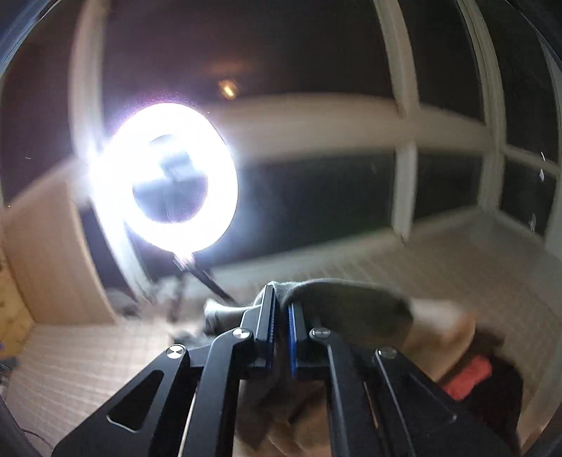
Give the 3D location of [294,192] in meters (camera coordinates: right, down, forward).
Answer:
(0.037, -0.114, 0.572)

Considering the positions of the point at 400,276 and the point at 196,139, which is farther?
the point at 400,276

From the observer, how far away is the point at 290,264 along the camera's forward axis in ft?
2.099

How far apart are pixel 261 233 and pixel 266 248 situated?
0.050 meters

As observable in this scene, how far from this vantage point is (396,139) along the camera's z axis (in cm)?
55.2

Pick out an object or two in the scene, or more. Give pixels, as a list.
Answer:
- beige garment [442, 327]

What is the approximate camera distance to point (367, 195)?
2.109 ft

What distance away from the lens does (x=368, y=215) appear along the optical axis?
67.7cm

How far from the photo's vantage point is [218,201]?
0.337 m

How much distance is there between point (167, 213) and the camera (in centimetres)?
37.8

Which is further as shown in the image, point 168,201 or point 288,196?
point 288,196

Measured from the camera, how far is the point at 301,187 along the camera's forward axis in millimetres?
572

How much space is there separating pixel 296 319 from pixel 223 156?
289 millimetres

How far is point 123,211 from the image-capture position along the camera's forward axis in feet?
1.054

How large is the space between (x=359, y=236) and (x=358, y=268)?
0.449 ft

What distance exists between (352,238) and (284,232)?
9.49 inches

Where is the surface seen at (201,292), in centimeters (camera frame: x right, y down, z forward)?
(-21.7, 15.7, 54.9)

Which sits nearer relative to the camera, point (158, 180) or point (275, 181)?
point (158, 180)
